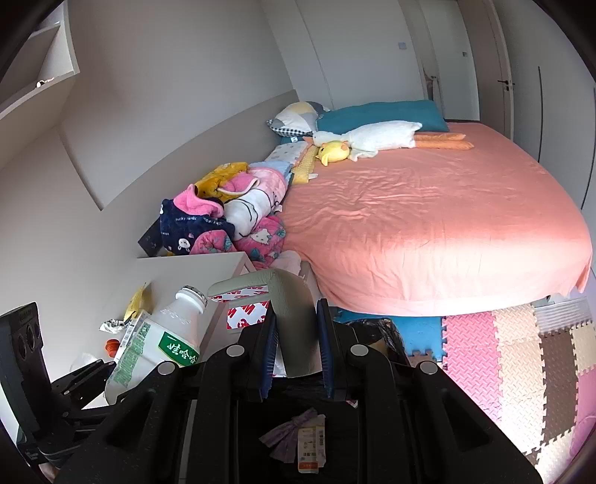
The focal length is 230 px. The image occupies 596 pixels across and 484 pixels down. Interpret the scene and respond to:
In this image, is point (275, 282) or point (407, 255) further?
point (407, 255)

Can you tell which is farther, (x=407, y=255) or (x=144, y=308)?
(x=407, y=255)

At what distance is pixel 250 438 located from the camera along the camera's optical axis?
34.7 cm

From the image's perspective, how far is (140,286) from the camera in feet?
1.725

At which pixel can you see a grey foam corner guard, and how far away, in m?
(294,317), 0.107 m

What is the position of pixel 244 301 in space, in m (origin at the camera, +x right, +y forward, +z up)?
(-0.033, 0.137, -0.032)

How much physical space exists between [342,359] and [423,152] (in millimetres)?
1457

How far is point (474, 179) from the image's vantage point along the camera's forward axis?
33.00 inches

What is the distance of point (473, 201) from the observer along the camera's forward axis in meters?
0.750

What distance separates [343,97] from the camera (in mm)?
2261

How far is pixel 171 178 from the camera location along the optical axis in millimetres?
818

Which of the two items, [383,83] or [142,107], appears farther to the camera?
[383,83]

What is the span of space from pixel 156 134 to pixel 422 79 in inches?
110.72

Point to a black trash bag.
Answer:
(298, 417)

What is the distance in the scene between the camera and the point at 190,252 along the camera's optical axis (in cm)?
66.5

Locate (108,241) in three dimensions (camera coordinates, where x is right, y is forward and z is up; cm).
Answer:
(-62.1, 56.0, 2.9)

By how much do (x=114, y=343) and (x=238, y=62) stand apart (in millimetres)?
1846

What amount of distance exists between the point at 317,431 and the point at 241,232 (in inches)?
26.52

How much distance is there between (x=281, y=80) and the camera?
6.362ft
